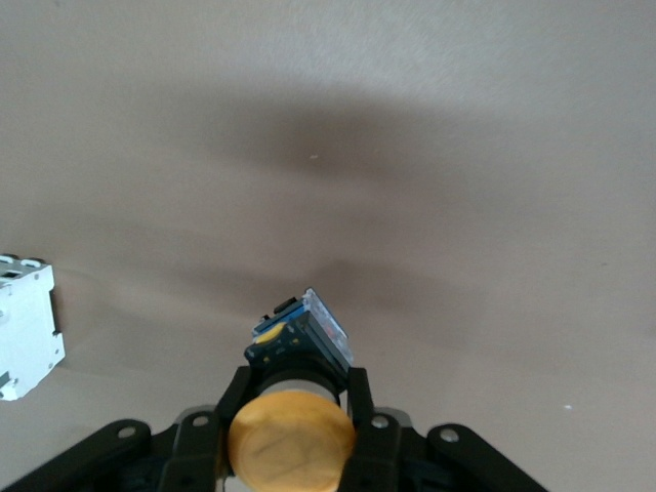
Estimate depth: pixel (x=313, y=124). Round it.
~21 cm

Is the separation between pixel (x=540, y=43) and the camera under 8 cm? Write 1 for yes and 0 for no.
0

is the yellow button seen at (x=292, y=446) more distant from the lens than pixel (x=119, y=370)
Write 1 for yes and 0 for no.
0

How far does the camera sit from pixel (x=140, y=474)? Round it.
~10 cm

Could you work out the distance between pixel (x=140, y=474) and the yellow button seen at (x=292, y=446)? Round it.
~4 cm

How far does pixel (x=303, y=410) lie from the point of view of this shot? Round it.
~12 cm

